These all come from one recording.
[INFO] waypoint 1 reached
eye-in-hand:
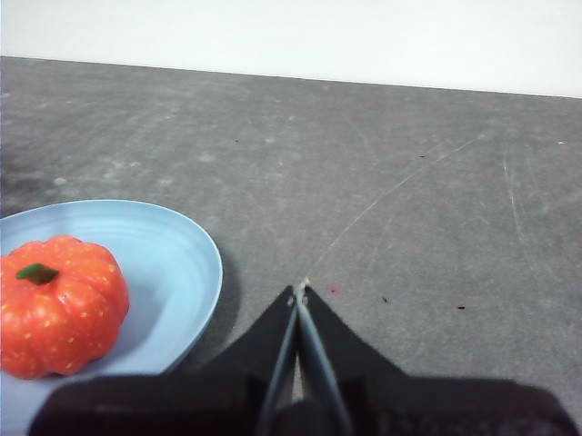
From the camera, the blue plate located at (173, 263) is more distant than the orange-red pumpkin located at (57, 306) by 0.104m.
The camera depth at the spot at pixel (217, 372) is 0.077m.
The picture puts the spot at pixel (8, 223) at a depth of 0.307m.
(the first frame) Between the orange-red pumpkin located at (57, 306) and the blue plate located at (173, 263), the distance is 0.107m.
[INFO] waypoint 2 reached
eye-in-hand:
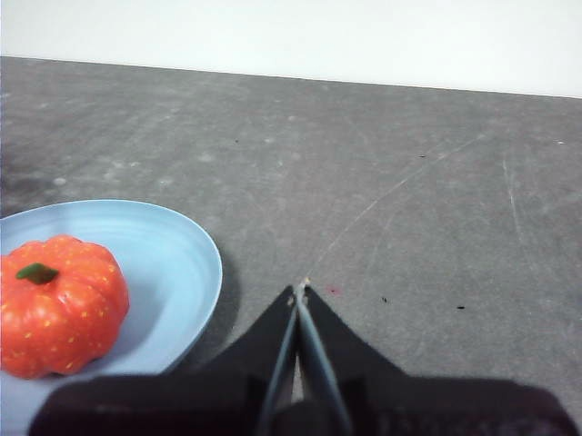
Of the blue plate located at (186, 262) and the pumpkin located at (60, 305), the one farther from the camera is the blue plate.
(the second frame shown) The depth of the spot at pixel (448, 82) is 0.706m.
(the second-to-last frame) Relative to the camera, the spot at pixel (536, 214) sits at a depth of 0.389m.
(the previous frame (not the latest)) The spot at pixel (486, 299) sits 0.294m from the camera.
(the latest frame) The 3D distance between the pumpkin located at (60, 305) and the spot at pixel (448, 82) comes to 0.685m.
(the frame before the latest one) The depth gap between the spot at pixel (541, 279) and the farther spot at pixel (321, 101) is 0.321m.
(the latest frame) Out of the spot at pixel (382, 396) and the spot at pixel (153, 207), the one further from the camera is the spot at pixel (153, 207).
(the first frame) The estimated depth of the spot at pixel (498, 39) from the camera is 0.659m.
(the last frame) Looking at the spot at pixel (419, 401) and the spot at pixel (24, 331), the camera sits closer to the spot at pixel (419, 401).
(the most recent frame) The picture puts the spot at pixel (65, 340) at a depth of 0.201m.
